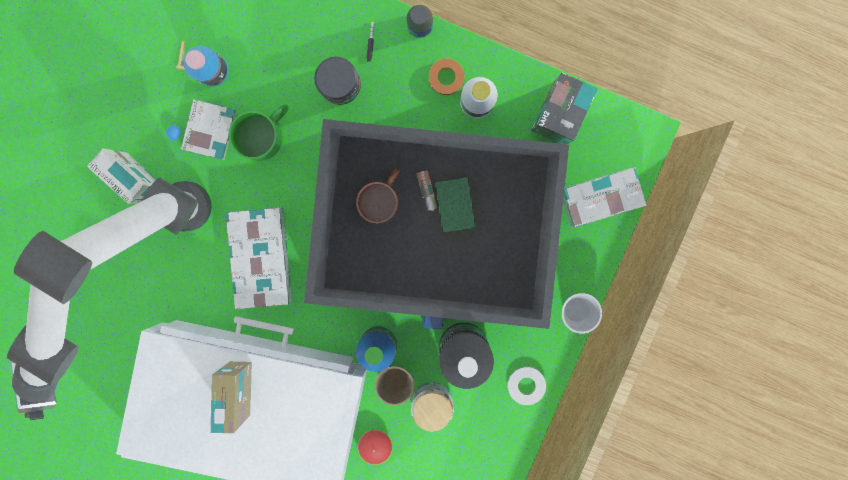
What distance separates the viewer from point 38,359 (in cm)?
182.8

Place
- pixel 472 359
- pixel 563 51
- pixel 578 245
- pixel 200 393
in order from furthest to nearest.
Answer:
pixel 563 51
pixel 578 245
pixel 200 393
pixel 472 359

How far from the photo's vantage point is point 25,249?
1.67m

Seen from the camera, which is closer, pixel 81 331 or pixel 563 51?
pixel 81 331

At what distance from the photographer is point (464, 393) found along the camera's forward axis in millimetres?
2353

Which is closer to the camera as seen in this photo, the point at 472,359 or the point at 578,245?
the point at 472,359

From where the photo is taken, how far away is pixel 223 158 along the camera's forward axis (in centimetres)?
233.3

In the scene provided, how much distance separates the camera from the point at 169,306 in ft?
7.72

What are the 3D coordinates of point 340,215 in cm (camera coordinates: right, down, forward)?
(-14.9, -4.4, 234.4)

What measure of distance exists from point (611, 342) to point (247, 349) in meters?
0.67

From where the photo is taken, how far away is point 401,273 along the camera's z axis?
7.696ft

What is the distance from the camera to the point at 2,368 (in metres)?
2.36

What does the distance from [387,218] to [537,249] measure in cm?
28.2

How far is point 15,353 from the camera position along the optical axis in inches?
72.13

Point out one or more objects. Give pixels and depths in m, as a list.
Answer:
- mug (378, 200): 2.339 m
- can (337, 80): 2.232 m

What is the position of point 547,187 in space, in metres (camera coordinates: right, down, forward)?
(0.215, -0.092, 2.293)

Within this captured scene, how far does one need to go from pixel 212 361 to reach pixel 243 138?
0.41 m

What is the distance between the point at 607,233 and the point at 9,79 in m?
1.10
